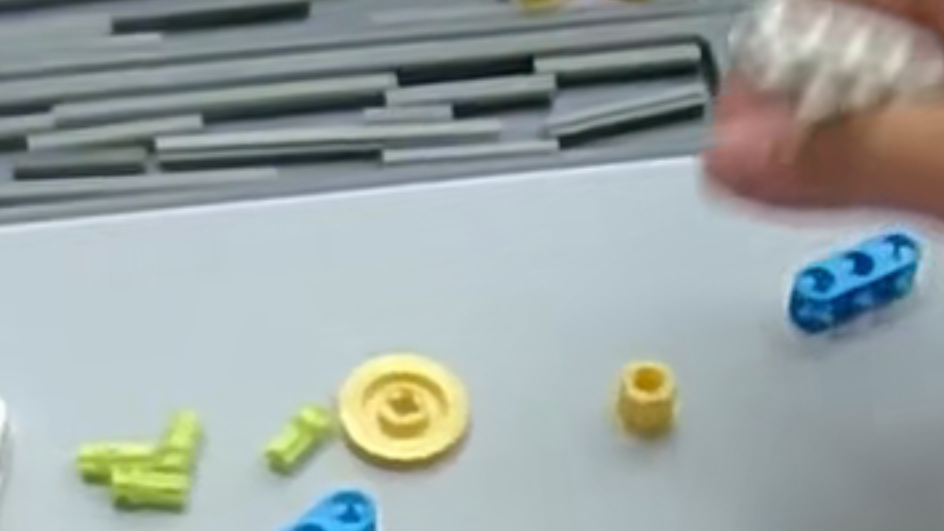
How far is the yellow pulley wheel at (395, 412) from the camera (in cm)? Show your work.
Opposite edges: (335, 412), (471, 412)
True size ~ 2.7 cm
Size in pixels = 471 - 335 = 136 px
Focal length ~ 1920 px
Distance = focal length * true size / size in pixels = 1920 * 2.7 / 136 = 38.1 cm
